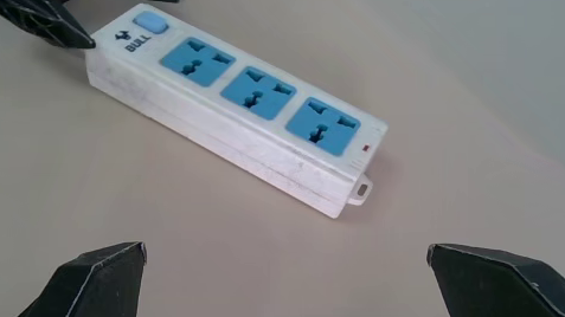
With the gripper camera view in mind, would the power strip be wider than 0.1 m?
no
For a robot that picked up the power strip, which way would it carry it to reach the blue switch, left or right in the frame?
left
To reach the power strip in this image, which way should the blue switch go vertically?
down
